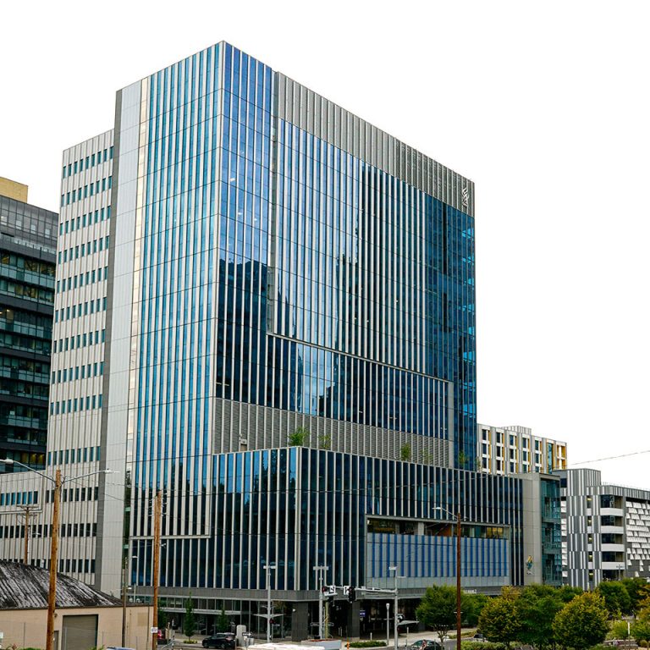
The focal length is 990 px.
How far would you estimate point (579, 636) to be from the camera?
7988cm

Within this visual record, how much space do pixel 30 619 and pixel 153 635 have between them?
33.7 ft

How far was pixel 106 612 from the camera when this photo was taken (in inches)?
2975

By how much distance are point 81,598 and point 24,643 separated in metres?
7.69

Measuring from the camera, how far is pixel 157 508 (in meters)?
68.4

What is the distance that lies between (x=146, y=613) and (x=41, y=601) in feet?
30.9

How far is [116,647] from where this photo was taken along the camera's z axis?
6712 centimetres

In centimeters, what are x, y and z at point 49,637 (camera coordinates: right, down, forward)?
(-1299, 1474, 4662)

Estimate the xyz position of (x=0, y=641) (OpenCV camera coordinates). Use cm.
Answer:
(-2125, 2075, 6475)

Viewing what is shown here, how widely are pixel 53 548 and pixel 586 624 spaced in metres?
48.7

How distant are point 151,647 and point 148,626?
2.09 metres

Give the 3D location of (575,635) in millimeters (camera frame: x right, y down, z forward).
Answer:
(20284, 25073, 79938)

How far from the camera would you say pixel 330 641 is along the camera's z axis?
73812mm

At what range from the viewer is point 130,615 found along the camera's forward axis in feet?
254

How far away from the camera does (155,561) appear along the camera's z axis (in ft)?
223

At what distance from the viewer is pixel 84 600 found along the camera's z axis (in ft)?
249

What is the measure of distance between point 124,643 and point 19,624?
381 inches

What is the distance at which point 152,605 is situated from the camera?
79312 millimetres
